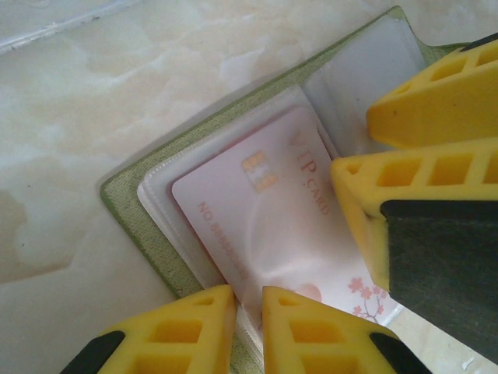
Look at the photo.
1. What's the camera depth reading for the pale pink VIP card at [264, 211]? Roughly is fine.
10 cm
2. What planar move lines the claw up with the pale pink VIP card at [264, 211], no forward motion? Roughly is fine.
right 1 cm and up 2 cm
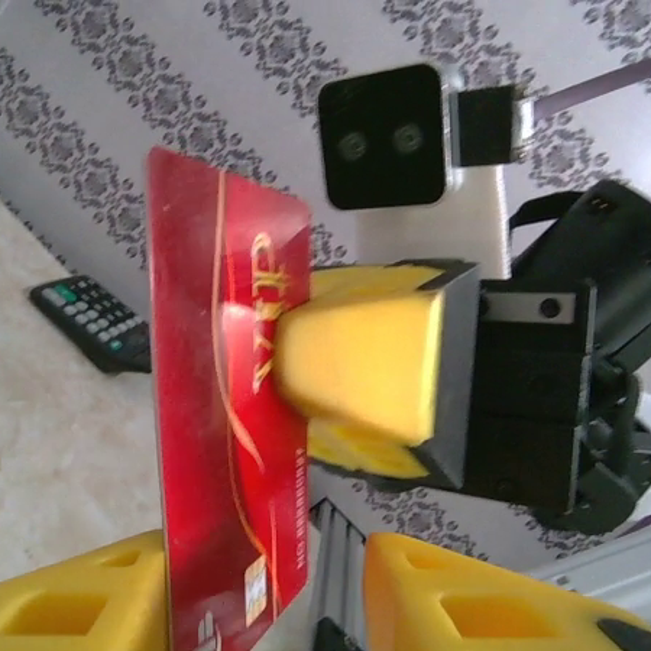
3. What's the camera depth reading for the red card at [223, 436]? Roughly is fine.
9 cm
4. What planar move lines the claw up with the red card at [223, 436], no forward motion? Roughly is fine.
left 1 cm and up 2 cm
